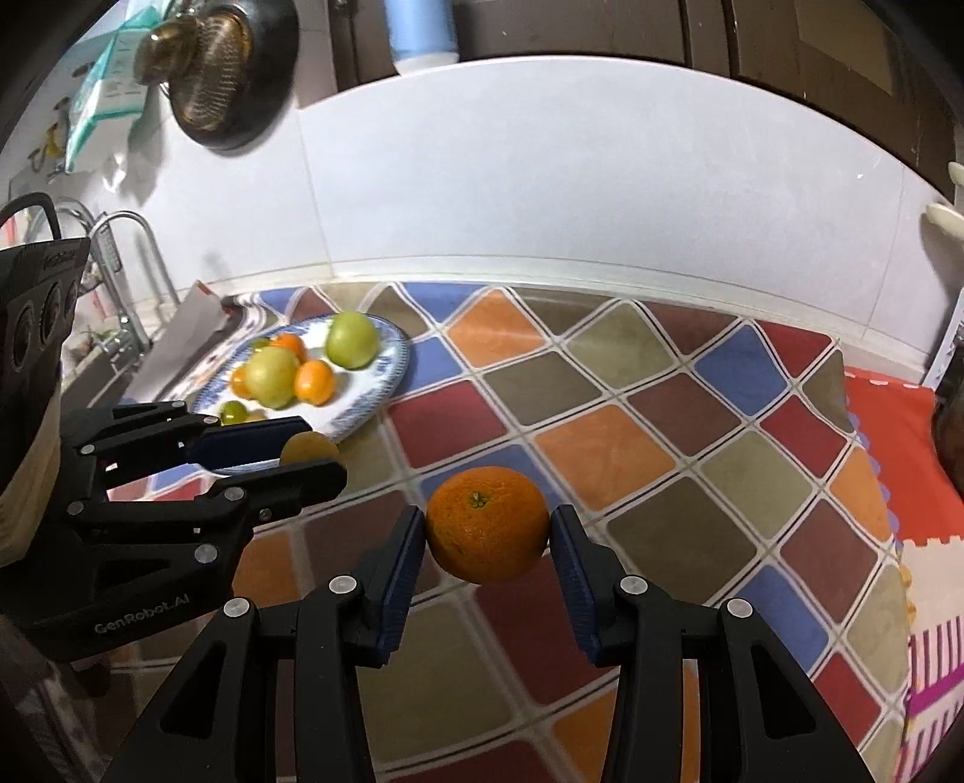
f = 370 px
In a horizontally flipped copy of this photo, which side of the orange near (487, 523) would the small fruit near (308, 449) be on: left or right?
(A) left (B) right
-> (B) right
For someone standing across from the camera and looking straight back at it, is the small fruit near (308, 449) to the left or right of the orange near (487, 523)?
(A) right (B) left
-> (A) right
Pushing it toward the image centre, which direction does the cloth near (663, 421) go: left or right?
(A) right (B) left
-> (B) left
